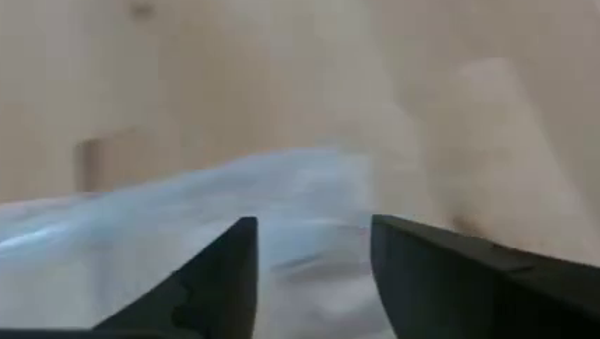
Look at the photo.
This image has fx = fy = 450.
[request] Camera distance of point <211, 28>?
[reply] Approx. 19.8 centimeters
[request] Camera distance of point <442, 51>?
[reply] Approx. 18.6 centimeters
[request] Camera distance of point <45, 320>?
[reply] Approx. 16.0 centimeters
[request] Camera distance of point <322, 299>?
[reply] Approx. 15.6 centimeters
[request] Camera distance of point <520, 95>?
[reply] Approx. 17.7 centimeters
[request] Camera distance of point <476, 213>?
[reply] Approx. 16.3 centimeters
